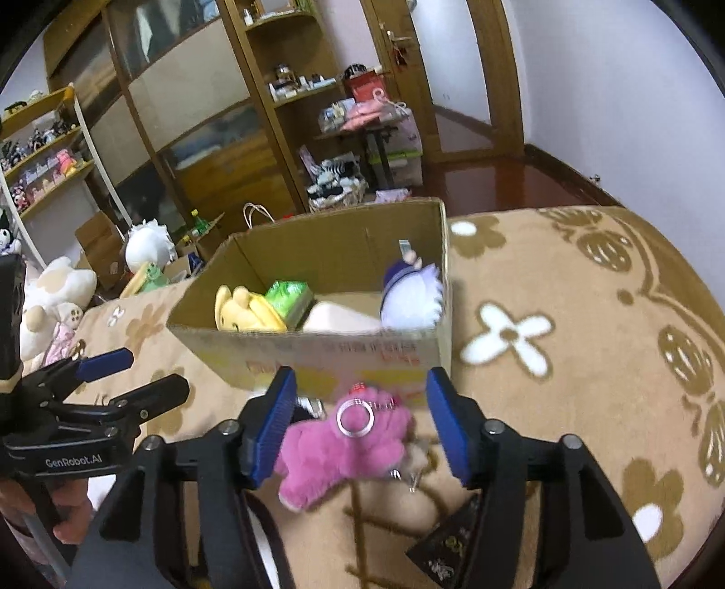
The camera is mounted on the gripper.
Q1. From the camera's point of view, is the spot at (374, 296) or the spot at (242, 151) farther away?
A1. The spot at (242, 151).

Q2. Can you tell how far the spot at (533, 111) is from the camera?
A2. 129 centimetres.

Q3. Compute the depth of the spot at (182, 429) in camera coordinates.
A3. 25 centimetres.

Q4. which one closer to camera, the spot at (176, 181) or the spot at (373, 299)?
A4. The spot at (373, 299).

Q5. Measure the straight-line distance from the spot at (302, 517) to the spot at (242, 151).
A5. 147 centimetres.

